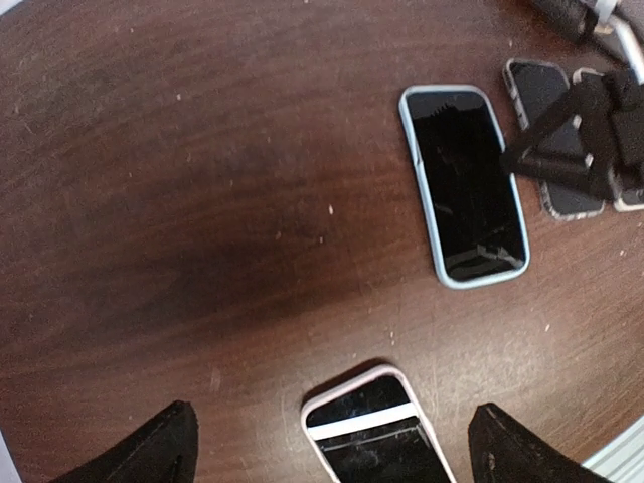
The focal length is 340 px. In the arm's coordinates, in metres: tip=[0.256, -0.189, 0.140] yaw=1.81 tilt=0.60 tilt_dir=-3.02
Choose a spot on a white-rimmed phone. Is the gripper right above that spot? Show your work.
White-rimmed phone: at (372, 433)
Going straight down, the gripper lands at: (319, 363)
Offset right in the picture ≈ 0.036 m
Offset up in the picture ≈ -0.048 m
Picture right, in the arm's axes = (cos(yaw), sin(yaw)) = (cos(1.81), sin(1.81)) = (-0.237, 0.972)
Picture up, in the arm's axes = (-sin(yaw), cos(yaw)) = (-0.972, -0.237)
Move = offset right × picture right + offset up × picture up = 0.036 × (-0.237, 0.972) + (-0.048) × (-0.972, -0.237) = (0.038, 0.046) m
New position = tip + move = (0.256, -0.189) + (0.038, 0.046) = (0.294, -0.143) m
Distance to move = √(0.038² + 0.046²) = 0.060 m
Lined up (within 0.02 m)? 0.060 ≥ 0.02, so no
